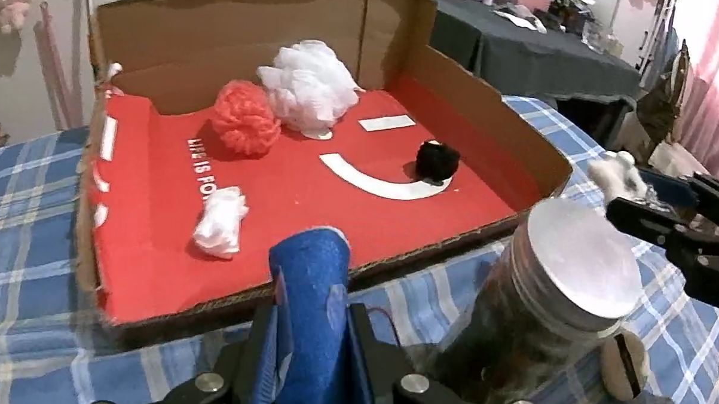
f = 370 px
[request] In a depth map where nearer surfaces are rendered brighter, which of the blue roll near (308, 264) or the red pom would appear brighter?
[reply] the blue roll
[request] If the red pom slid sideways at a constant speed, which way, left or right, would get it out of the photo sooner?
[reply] left
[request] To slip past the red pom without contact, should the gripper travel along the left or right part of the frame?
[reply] right
